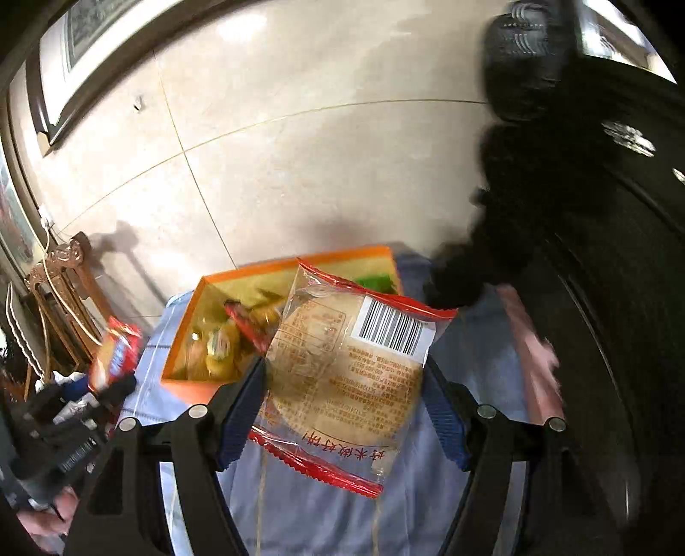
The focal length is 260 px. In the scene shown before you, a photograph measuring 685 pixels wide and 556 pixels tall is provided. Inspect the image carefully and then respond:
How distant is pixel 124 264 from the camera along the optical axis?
0.53 m

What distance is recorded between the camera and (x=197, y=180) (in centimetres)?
38.1

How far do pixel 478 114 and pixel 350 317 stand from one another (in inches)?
14.55

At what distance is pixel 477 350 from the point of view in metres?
0.37

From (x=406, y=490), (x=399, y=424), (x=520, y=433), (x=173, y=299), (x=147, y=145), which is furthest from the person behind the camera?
(x=173, y=299)

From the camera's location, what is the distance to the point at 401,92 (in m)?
0.28

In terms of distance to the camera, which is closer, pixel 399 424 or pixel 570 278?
pixel 399 424

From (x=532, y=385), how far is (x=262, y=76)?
1.956 feet

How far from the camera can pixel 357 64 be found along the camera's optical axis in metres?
0.26

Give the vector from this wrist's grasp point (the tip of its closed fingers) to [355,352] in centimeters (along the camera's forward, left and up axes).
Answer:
(-1.3, -0.3, 0.8)

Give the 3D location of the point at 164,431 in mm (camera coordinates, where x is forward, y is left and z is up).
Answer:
(66, 63, -50)

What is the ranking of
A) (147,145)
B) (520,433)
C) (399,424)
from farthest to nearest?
1. (147,145)
2. (399,424)
3. (520,433)

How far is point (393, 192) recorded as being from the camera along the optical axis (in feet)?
1.30

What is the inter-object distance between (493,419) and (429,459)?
27.2cm

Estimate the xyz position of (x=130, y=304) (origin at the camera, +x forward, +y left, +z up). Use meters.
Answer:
(0.643, 0.691, -0.053)

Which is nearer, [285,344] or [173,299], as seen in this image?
[285,344]

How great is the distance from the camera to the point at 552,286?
313mm

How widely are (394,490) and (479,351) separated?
0.24m

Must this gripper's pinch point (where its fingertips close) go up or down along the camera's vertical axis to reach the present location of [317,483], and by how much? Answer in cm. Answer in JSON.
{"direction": "down", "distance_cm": 21.3}

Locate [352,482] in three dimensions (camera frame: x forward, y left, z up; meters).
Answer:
(0.102, -0.003, -0.093)

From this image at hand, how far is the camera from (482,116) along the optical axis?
0.949 feet

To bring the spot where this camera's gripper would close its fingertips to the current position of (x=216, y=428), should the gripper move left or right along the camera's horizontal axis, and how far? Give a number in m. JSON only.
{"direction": "left", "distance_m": 0.043}

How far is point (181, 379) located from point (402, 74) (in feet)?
1.71

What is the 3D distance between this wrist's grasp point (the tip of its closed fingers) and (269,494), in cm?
28.8

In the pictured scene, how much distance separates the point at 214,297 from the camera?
0.45 metres

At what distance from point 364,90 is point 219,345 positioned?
399 millimetres

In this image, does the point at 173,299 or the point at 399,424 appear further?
the point at 173,299
